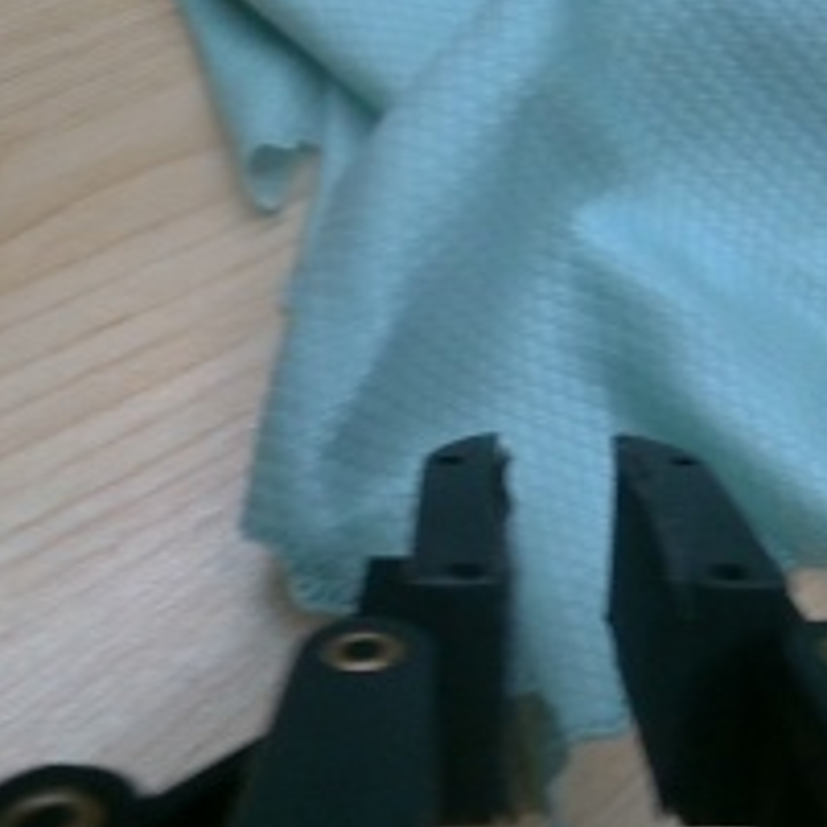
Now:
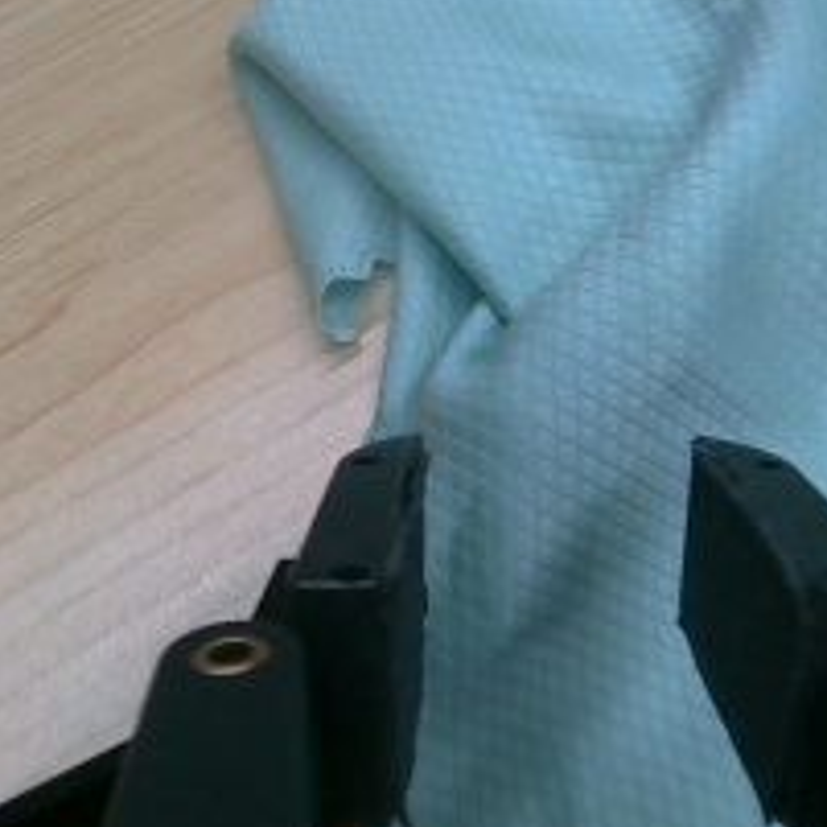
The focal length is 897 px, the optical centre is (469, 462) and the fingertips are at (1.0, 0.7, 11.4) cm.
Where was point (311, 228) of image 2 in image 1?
[241, 113]
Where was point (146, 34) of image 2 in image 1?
out of view
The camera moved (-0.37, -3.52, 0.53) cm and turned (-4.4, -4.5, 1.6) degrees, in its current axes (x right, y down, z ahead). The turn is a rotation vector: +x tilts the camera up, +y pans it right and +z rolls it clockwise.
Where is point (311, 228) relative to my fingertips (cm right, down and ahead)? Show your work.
Match in image 1: (241, 113)
Lens distortion: small
Without the rotation = (241, 113) rotated by (4.4, 4.5, -1.6) degrees = (298, 44)
Parallax in y = 44 - 228 = -184 px
Pixels from centre = 44 - 462 = -418 px
Depth = (focal length * move down - pixels from centre * move ahead) / parallax = (897 * (-3.52) - (-418) * 0.53) / (-184) = (-3157.44 - (-221.54)) / (-184) = -2935.9 / (-184) = 16.0 cm
Right of the camera = (x - centre x) * depth / focal length = (311 - 469) * 16.0 / 897 = -2.8 cm
Down from the camera = (y - centre y) * depth / focal length = (228 - 462) * 16.0 / 897 = -4.2 cm
From the fingertips = (right, down, depth) - fingertips = (-2.8, -4.2, 16.0) - (1.0, 0.7, 11.4) = (-3.8, -4.9, 4.6) cm
Between the fingers? no
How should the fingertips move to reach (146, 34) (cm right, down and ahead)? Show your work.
Match in image 1: out of view, so can't triangulate
Estimated depth ~ 18.2 cm
Right of the camera = (x - centre x) * depth / focal length = (146 - 469) * 18.2 / 897 = -6.6 cm
Down from the camera = (y - centre y) * depth / focal length = (34 - 462) * 18.2 / 897 = -8.7 cm
From the fingertips = (right, down, depth) - fingertips = (-6.6, -8.7, 18.2) - (1.0, 0.7, 11.4) = (-7.6, -9.4, 6.8) cm
Between the fingers? no
